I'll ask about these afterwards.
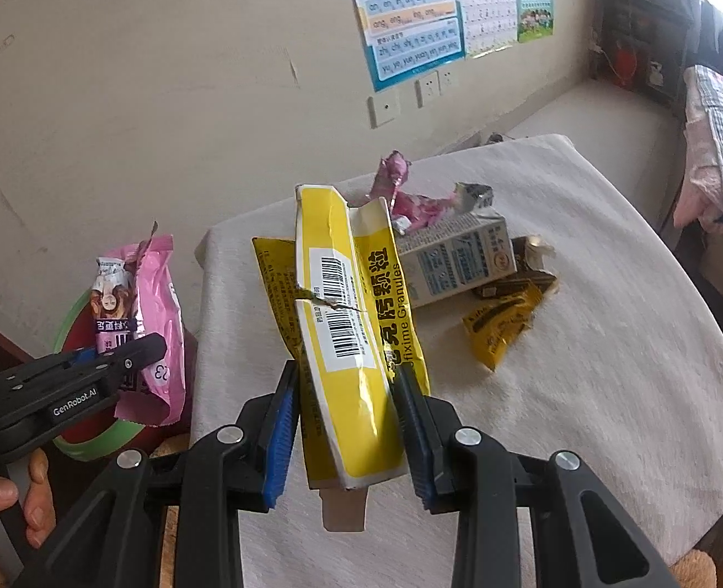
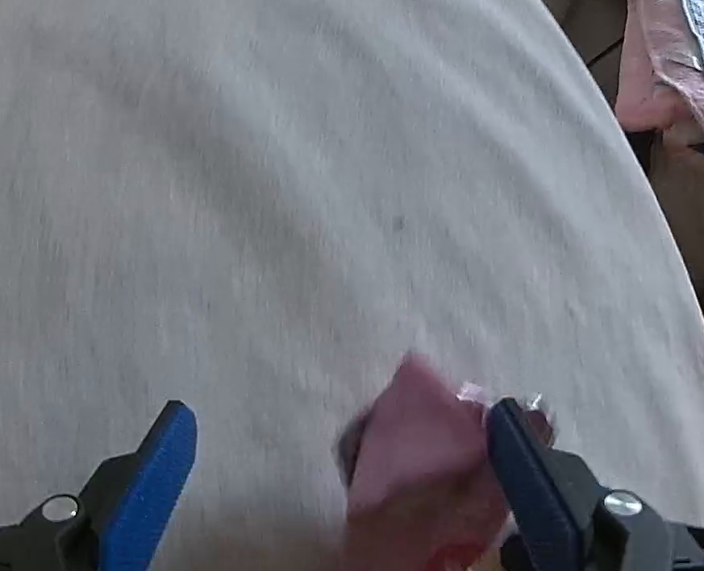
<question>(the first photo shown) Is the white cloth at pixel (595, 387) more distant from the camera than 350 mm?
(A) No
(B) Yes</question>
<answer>A</answer>
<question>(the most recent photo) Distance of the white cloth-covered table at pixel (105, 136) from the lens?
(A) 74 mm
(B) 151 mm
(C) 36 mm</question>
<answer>B</answer>
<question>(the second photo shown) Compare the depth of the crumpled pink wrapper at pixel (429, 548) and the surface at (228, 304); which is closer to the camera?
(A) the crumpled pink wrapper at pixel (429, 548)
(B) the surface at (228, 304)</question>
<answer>A</answer>
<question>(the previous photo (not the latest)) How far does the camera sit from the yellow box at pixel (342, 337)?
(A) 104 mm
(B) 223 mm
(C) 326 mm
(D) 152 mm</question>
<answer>A</answer>
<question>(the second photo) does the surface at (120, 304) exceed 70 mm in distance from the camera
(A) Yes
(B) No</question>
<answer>A</answer>
